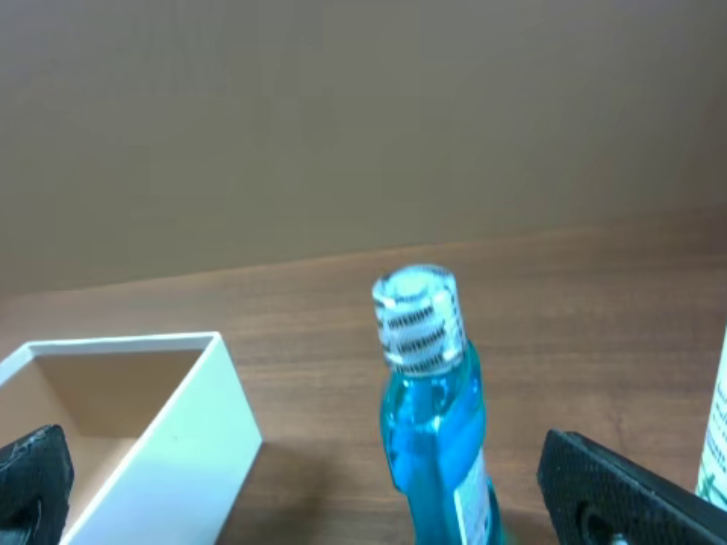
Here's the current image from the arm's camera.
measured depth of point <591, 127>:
52.8 cm
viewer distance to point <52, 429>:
8.5 cm
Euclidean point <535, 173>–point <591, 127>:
6.9 cm
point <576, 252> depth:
53.4 cm
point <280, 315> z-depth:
54.0 cm
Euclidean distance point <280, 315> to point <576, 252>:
32.1 cm
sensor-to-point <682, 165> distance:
53.6 cm
